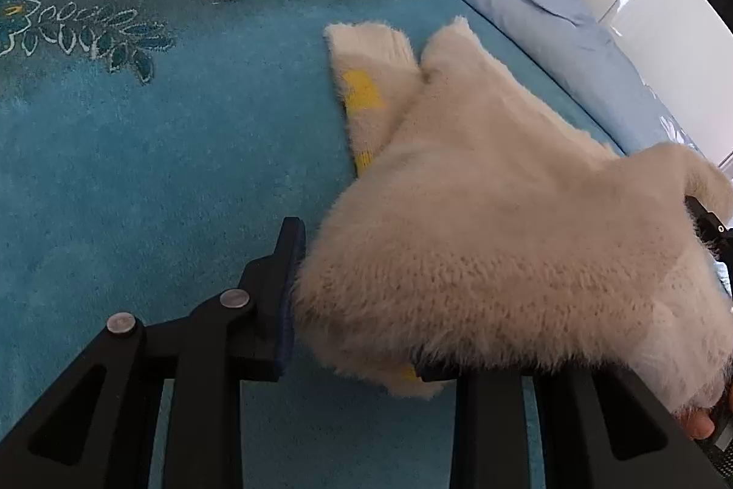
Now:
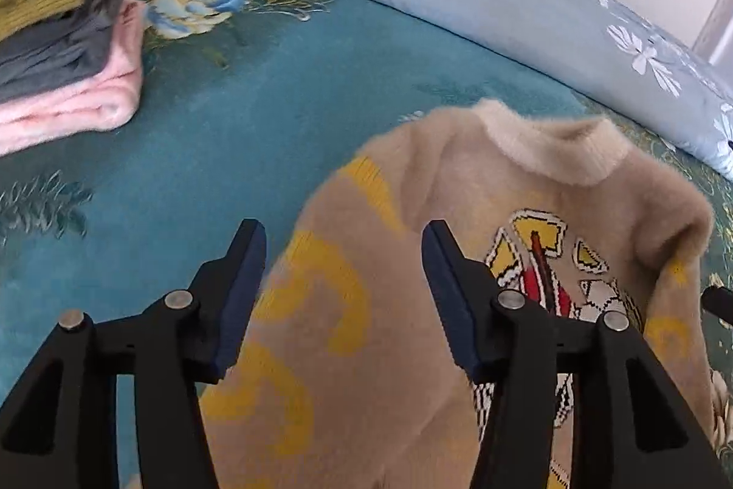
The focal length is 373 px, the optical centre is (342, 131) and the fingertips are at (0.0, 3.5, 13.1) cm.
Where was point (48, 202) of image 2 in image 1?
[108, 33]
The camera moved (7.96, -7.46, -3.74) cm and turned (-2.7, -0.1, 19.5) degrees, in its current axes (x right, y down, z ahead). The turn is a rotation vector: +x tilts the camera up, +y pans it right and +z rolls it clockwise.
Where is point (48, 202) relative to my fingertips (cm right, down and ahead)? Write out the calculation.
Same point in image 1: (108, 33)
Lens distortion: too large to triangulate
Estimated depth ~ 22.7 cm
Right of the camera ~ -23.6 cm
Down from the camera ~ 5.7 cm
Offset = (right, down, depth) - fingertips = (-23.6, 5.7, 22.7) - (0.0, 3.5, 13.1) = (-23.6, 2.2, 9.6) cm
Between the fingers? no
